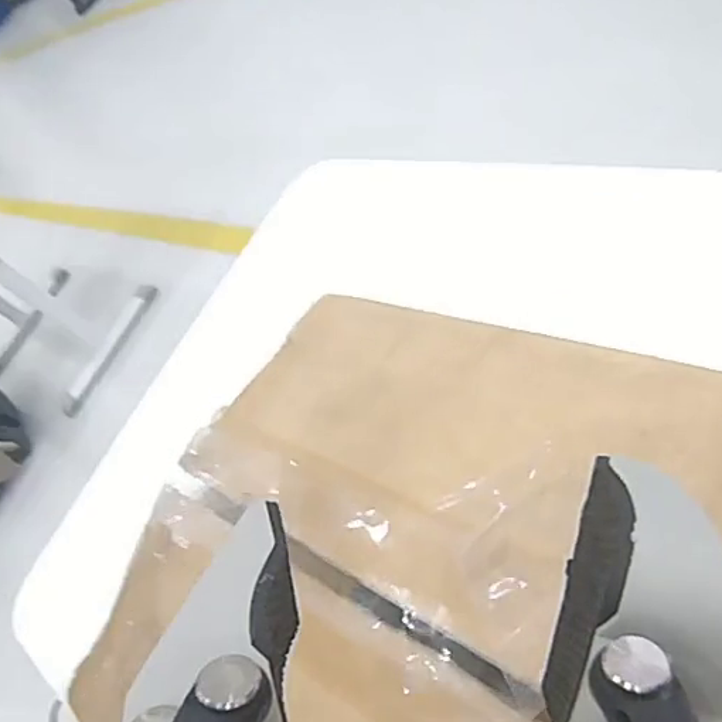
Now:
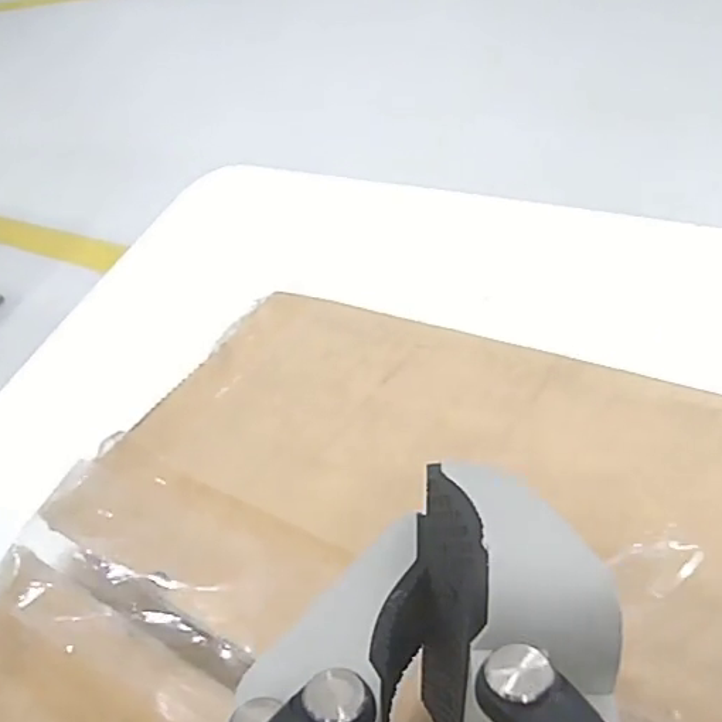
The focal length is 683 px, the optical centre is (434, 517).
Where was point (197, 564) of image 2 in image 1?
[272, 493]
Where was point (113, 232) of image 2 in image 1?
[244, 217]
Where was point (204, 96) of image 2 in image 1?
[314, 73]
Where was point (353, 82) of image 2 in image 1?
[450, 37]
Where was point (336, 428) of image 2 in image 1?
[359, 395]
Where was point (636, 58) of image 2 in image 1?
out of view
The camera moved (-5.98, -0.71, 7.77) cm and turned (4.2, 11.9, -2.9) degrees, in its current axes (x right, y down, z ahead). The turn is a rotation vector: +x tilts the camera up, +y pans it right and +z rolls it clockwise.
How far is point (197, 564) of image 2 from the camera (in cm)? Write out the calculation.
In image 1: (272, 493)
Lens distortion: small
Corrected for the turn = (272, 493) rotated by (-4.2, -11.9, 2.9) degrees = (112, 531)
Shift in x = 112 − 197 = -85 px
Pixels from centre = 112 − 434 = -322 px
Depth = (focal length × move right − pixels from centre × move ahead) / shift = (683 × (-5.98) − (-322) × 7.77) / (-85) = (-4084.34 − (-2501.94)) / (-85) = -1582.4 / (-85) = 18.6 cm
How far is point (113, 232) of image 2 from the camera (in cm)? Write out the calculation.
In image 1: (244, 217)
Lens distortion: small
Corrected for the turn = (244, 217) rotated by (-4.2, -11.9, 2.9) degrees = (104, 240)
Shift in x = 104 − 113 = -9 px, too small to triangulate
Depth ≈ 181.7 cm
